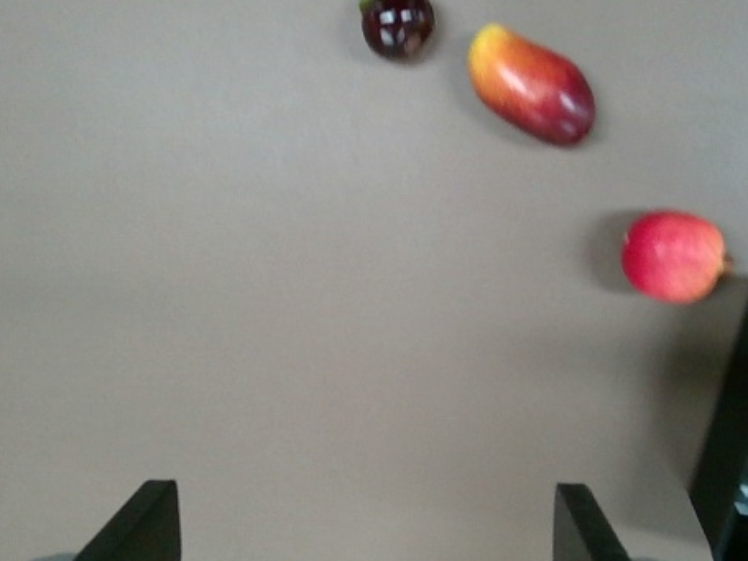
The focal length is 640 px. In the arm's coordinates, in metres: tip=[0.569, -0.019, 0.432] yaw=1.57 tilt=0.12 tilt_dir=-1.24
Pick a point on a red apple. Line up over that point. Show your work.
Red apple: pixel (673, 259)
Spot straight below the gripper: (449, 281)
Offset right in the picture ≈ 0.180 m
Offset up in the picture ≈ 0.027 m
Picture right, in the arm's axes = (cos(yaw), sin(yaw)) = (cos(1.57), sin(1.57)) = (0.001, 1.000)
Picture up, in the arm's axes = (-sin(yaw), cos(yaw)) = (-1.000, 0.001)
Move = offset right × picture right + offset up × picture up = 0.180 × (0.001, 1.000) + 0.027 × (-1.000, 0.001) = (-0.027, 0.180) m
Target = tip + move = (0.569, -0.019) + (-0.027, 0.180) = (0.542, 0.161) m
Distance to move = √((-0.027)² + 0.180²) = 0.182 m
Lined up before moving (within 0.02 m)? 0.182 ≥ 0.02, so no
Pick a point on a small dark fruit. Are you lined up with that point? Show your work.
Small dark fruit: pixel (398, 12)
Spot straight below the gripper: (449, 281)
Offset right in the picture ≈ -0.034 m
Offset up in the picture ≈ 0.228 m
Picture right, in the arm's axes = (cos(yaw), sin(yaw)) = (cos(1.57), sin(1.57)) = (0.001, 1.000)
Picture up, in the arm's axes = (-sin(yaw), cos(yaw)) = (-1.000, 0.001)
Move = offset right × picture right + offset up × picture up = -0.034 × (0.001, 1.000) + 0.228 × (-1.000, 0.001) = (-0.228, -0.034) m
Target = tip + move = (0.569, -0.019) + (-0.228, -0.034) = (0.341, -0.053) m
Distance to move = √((-0.228)² + (-0.034)²) = 0.231 m
Lined up (within 0.02 m)? 0.231 ≥ 0.02, so no
